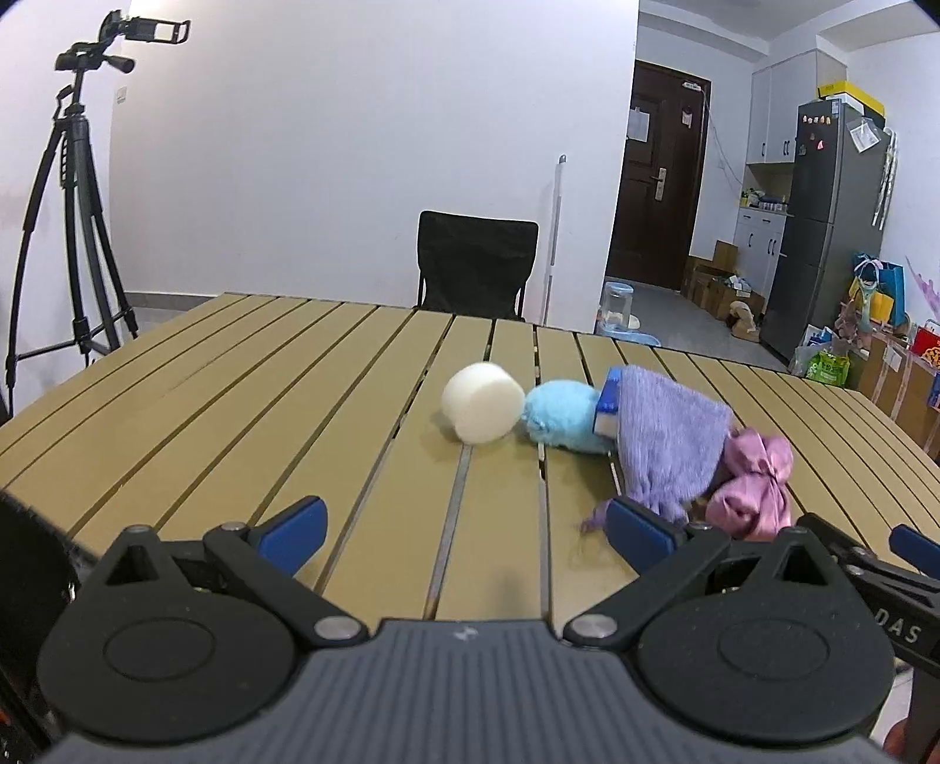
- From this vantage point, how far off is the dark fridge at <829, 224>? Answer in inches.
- 71.0 in
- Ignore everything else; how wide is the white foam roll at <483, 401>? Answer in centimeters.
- 6.0 cm
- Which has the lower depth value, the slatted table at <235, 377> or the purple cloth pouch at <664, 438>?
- The purple cloth pouch
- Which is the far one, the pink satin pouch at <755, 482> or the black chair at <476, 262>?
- The black chair
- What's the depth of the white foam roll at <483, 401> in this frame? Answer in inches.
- 13.0 in
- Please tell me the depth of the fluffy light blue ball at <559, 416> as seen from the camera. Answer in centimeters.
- 33.9 cm
